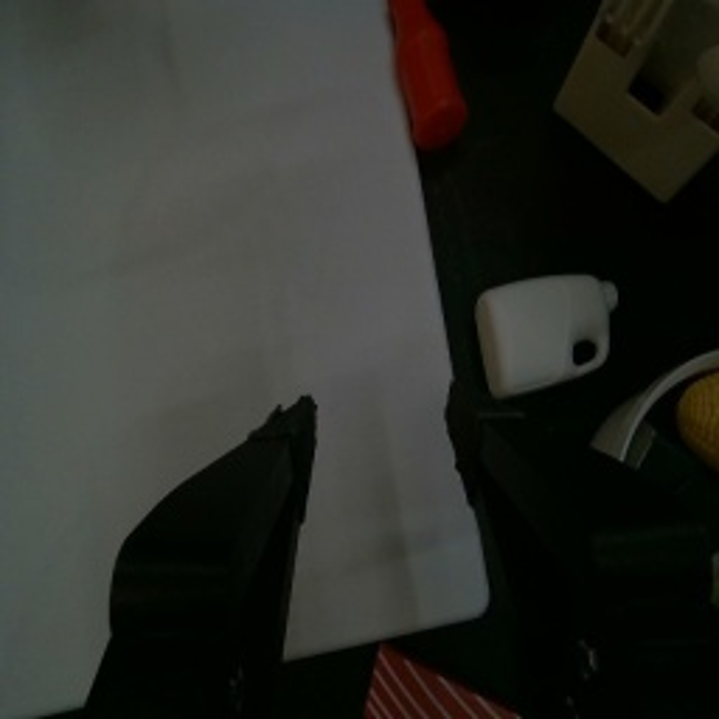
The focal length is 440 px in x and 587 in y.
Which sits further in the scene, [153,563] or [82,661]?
[82,661]

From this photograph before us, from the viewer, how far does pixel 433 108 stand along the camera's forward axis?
237 millimetres

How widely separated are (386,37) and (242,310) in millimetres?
154

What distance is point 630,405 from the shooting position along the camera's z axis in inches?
8.19

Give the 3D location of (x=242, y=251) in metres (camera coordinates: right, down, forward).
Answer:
(-0.067, -0.044, 0.247)

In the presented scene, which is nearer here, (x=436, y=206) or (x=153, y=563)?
(x=153, y=563)

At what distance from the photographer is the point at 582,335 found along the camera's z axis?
0.714ft

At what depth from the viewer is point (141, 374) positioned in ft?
0.772

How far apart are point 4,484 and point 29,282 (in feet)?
0.277

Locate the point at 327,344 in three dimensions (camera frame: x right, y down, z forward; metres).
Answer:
(-0.018, -0.005, 0.235)

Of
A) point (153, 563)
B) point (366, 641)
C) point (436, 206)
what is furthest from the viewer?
point (436, 206)

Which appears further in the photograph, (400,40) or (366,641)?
(400,40)

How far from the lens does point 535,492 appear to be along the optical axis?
8.9 cm

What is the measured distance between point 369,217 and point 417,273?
3.7cm

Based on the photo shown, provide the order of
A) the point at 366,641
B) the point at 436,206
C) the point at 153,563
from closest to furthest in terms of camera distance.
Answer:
the point at 153,563 < the point at 366,641 < the point at 436,206

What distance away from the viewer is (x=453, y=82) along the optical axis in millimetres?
241

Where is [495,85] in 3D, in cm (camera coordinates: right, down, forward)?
(8.1, -12.2, 26.3)

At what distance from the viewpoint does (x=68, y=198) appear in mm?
258

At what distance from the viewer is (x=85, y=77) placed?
0.899ft

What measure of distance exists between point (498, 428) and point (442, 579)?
121 millimetres

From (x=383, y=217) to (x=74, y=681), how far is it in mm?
232

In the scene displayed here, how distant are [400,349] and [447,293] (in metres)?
0.036

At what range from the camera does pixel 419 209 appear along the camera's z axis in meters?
0.249
